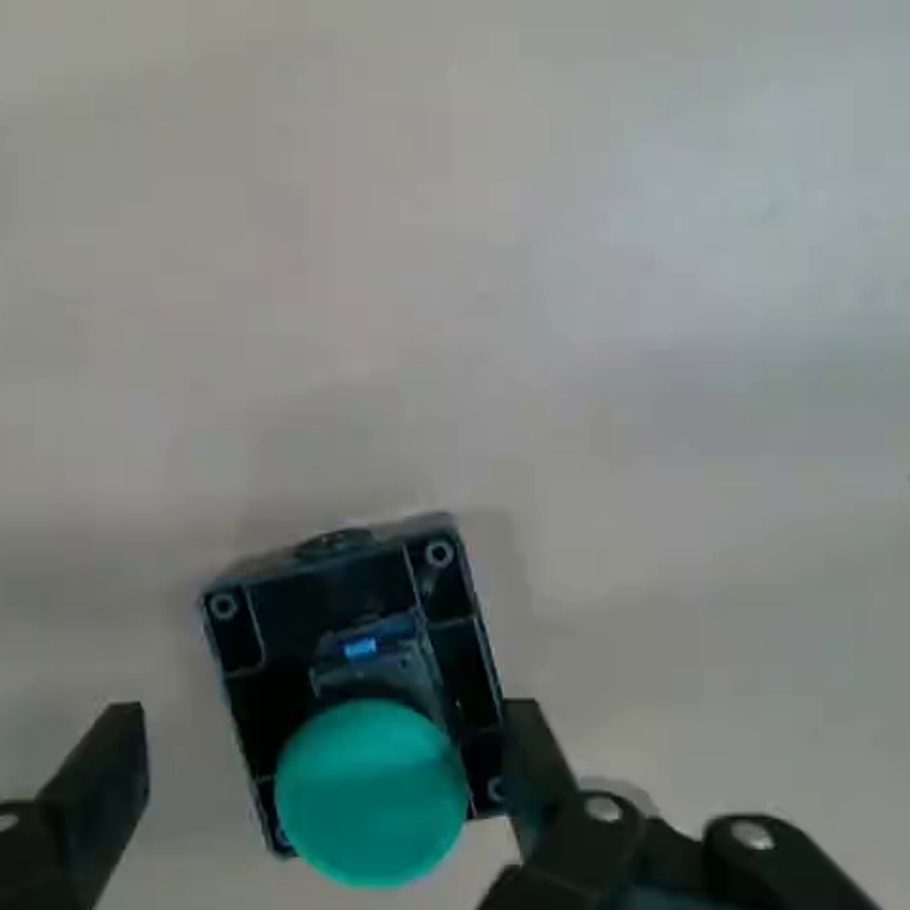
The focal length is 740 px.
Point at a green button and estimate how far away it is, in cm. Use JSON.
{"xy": [370, 782], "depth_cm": 15.6}
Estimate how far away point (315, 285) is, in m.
0.219
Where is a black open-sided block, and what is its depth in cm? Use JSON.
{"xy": [294, 615], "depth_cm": 19.7}
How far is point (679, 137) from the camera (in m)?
0.207
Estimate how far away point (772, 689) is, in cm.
21.4
